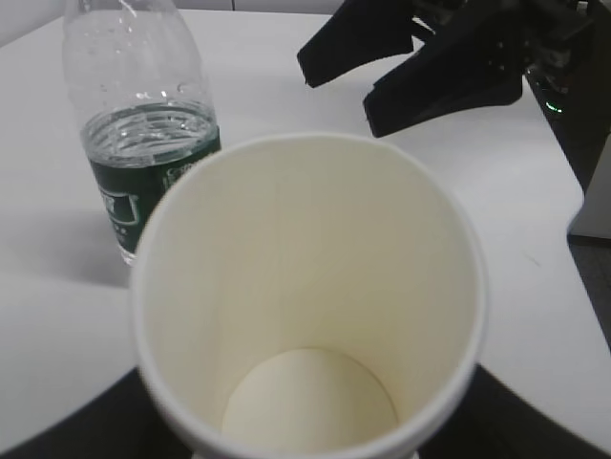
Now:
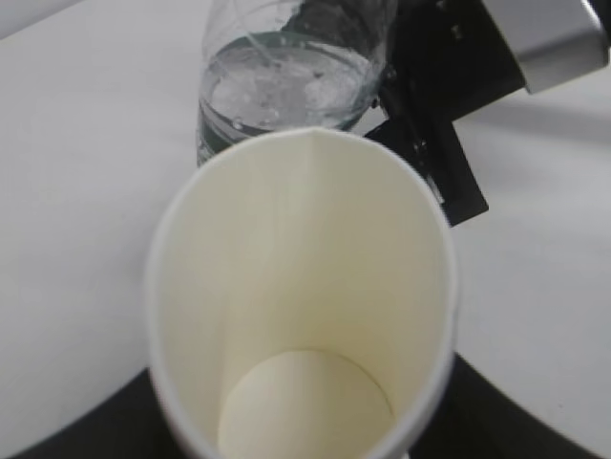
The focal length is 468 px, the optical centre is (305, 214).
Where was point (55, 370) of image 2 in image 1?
[25, 353]
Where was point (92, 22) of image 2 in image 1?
[23, 61]
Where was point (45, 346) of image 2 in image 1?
[12, 335]
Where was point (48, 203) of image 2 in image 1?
out of view
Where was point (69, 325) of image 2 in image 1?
[33, 316]
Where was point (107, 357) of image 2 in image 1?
[72, 336]
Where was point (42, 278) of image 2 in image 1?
[2, 281]
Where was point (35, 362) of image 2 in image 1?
[5, 349]
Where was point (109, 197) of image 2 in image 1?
[58, 208]
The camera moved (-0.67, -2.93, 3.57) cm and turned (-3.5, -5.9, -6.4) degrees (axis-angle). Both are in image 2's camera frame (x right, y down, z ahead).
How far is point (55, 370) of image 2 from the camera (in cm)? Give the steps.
In image 1: (25, 353)
Lens distortion: small
With the camera's turn undone = (25, 353) rotated by (3.5, 5.9, 6.4) degrees = (79, 289)
Disparity in y = 289 - 370 = -81 px
Pixels from centre = 289 - 214 = 75 px
Depth = (focal length × move down - pixels from centre × move ahead) / disparity = (468 × (-2.93) - 75 × 3.57) / (-81) = (-1371.24 - 267.75) / (-81) = -1638.99 / (-81) = 20.2 cm
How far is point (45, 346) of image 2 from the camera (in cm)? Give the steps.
In image 1: (12, 335)
Lens distortion: small
With the camera's turn undone = (12, 335) rotated by (3.5, 5.9, 6.4) degrees = (69, 271)
Disparity in y = 271 - 346 = -75 px
Pixels from centre = 271 - 214 = 57 px
Depth = (focal length × move down - pixels from centre × move ahead) / disparity = (468 × (-2.93) - 57 × 3.57) / (-75) = (-1371.24 - 203.49) / (-75) = -1574.73 / (-75) = 21.0 cm
